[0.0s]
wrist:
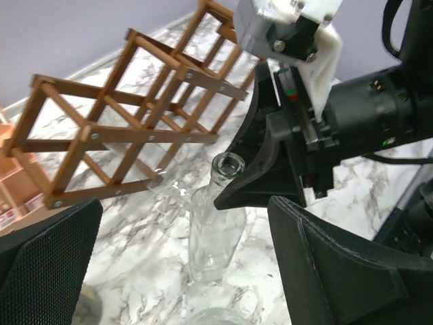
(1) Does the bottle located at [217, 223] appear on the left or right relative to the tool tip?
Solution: right
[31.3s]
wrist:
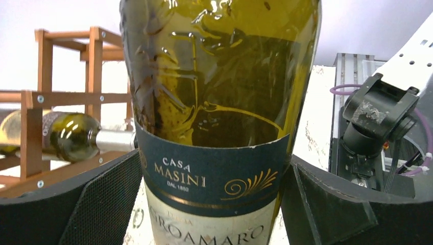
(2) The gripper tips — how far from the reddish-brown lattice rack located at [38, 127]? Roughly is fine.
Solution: 25 cm
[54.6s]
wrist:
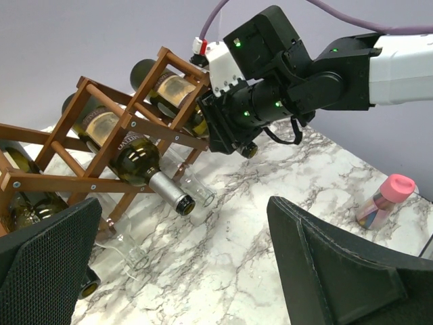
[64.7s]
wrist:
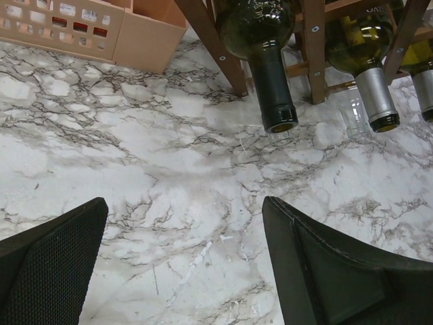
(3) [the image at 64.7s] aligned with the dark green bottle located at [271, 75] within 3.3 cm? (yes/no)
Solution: no
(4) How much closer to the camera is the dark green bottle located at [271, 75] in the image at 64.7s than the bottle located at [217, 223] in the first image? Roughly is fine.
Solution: 5 cm
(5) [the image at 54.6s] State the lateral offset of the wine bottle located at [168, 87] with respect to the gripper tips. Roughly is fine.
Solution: 4 cm left
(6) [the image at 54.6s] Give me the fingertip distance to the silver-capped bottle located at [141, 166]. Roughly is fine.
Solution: 28 cm
